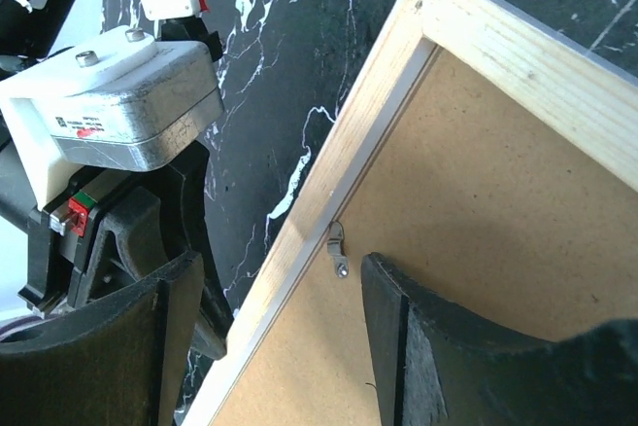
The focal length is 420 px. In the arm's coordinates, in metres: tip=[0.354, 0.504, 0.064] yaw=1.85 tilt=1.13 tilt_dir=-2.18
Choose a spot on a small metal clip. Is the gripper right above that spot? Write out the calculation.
Small metal clip: at (336, 230)
Going straight down, the gripper lands at: (332, 252)
Error right in the image: about 0.002 m
Error up in the image: about 0.009 m
Image right, in the arm's axes = (cos(yaw), sin(yaw)) = (cos(1.85), sin(1.85)) = (-0.276, 0.961)
Image up, in the arm's axes = (-sin(yaw), cos(yaw)) = (-0.961, -0.276)
Move = error right * image right + error up * image up = 0.002 * (-0.276, 0.961) + 0.009 * (-0.961, -0.276) = (-0.009, -0.001) m
Goal = tip + move = (0.354, 0.504) + (-0.009, -0.001) = (0.345, 0.503) m
Length of the move = sqrt((-0.009)^2 + (-0.001)^2) = 0.009 m
Lined up (within 0.02 m)? 0.009 < 0.02, so yes
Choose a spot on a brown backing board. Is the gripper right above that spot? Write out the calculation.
Brown backing board: at (499, 216)
Going straight down, the gripper lands at: (332, 252)
Error right in the image: about 0.064 m
Error up in the image: about 0.020 m
Image right, in the arm's axes = (cos(yaw), sin(yaw)) = (cos(1.85), sin(1.85)) = (-0.276, 0.961)
Image up, in the arm's axes = (-sin(yaw), cos(yaw)) = (-0.961, -0.276)
Move = error right * image right + error up * image up = 0.064 * (-0.276, 0.961) + 0.020 * (-0.961, -0.276) = (-0.037, 0.056) m
Goal = tip + move = (0.354, 0.504) + (-0.037, 0.056) = (0.317, 0.560) m
Length of the move = sqrt((-0.037)^2 + 0.056^2) = 0.067 m
Lined up (within 0.02 m)? 0.067 >= 0.02, so no
